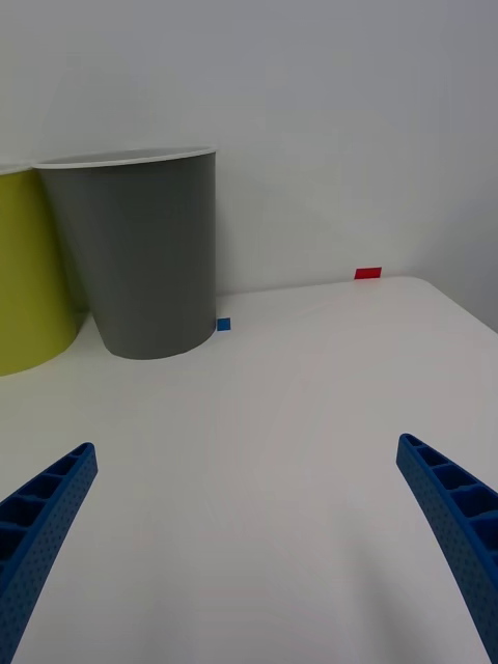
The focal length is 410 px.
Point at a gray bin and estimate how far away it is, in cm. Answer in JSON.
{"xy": [142, 245], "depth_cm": 42.8}
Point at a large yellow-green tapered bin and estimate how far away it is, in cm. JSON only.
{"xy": [36, 314], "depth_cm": 49.4}
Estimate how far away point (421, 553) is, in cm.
26.0
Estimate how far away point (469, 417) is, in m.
0.369
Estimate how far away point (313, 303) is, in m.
0.612
